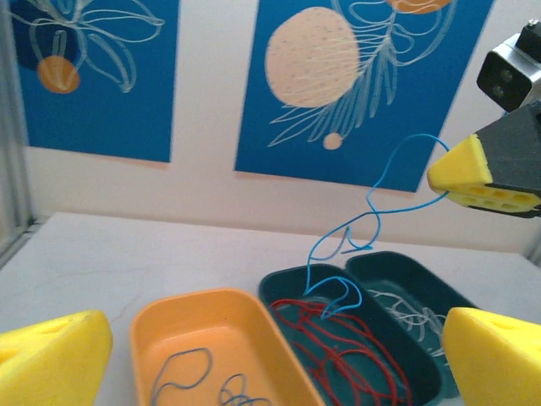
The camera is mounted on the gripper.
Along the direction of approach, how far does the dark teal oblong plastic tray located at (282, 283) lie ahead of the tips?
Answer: It's 33.4 cm.
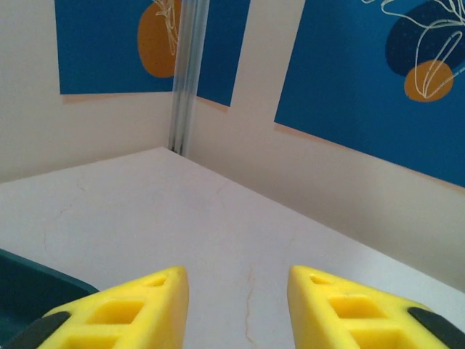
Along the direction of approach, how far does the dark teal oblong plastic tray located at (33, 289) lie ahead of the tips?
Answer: It's 9.6 cm.
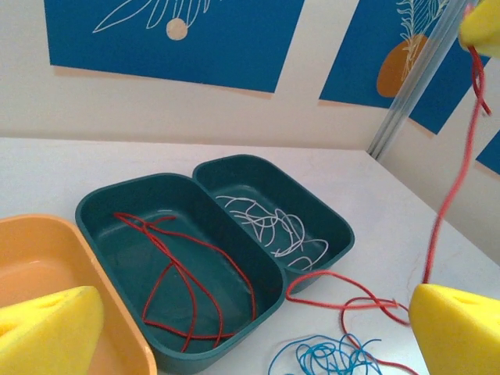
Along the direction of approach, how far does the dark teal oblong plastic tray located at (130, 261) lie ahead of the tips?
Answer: It's 23.1 cm.
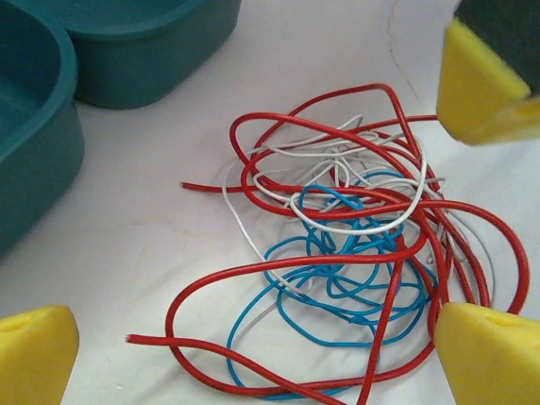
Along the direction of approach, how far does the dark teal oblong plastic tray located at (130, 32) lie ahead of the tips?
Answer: It's 11.3 cm.
